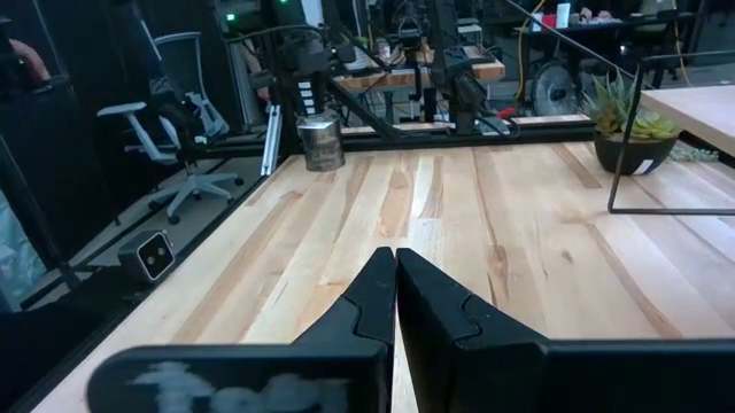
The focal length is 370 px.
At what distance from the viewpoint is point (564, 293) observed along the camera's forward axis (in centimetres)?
34.4

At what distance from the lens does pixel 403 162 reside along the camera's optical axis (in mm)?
688

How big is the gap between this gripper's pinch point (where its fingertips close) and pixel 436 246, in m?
0.337

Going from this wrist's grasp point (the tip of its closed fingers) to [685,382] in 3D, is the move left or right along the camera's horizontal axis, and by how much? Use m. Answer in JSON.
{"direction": "right", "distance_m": 0.020}

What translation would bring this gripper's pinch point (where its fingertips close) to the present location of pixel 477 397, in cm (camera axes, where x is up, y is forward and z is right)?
(-0.9, -5.6, 0.6)

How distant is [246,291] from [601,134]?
1.767 feet

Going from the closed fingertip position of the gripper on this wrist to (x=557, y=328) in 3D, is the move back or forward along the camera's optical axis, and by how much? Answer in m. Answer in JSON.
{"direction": "forward", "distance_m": 0.200}

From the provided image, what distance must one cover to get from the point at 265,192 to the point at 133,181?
272.4 centimetres

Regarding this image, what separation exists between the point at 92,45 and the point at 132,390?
321.3 centimetres

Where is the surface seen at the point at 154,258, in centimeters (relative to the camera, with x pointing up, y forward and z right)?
(-6.2, 41.8, -23.8)

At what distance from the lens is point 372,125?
2.464 feet

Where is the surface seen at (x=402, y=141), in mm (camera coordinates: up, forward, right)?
(126, 752, 75)

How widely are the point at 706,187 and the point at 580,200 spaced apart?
164 mm

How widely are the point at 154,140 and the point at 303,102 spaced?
2328mm

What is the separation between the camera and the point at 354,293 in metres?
0.075

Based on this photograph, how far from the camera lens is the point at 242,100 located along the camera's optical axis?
12.185 ft

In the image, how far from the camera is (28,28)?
6.828ft

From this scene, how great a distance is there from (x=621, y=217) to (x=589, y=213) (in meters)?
0.034

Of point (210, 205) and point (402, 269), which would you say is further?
point (210, 205)

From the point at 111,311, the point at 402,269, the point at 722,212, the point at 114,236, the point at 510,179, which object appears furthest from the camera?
the point at 114,236

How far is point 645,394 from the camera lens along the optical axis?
0.035 m

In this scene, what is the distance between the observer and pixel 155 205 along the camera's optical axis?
9.352ft

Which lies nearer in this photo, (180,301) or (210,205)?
(180,301)

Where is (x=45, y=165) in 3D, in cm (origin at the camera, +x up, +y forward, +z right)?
(22.3, 214.9, -186.6)

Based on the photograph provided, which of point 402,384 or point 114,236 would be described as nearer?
point 402,384

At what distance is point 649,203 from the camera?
46.5 cm

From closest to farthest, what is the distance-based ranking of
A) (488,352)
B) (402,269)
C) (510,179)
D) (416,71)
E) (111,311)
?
(488,352) < (402,269) < (111,311) < (510,179) < (416,71)
